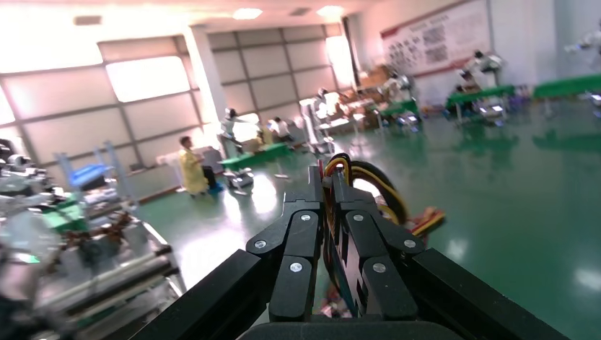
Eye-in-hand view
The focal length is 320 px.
- what is distance of point (x=171, y=263) to the camera
Report lengths in cm. A rough figure will do. Write numbers in words.
- One hundred forty-nine centimetres
- what is distance of point (x=134, y=289) to the camera
Report lengths in cm. A rough figure will do. Write numbers in words.
- One hundred thirty-five centimetres
- what is distance of point (x=163, y=253) to the camera
Report lengths in cm. A rough figure will do. Write numbers in words.
- One hundred forty-nine centimetres
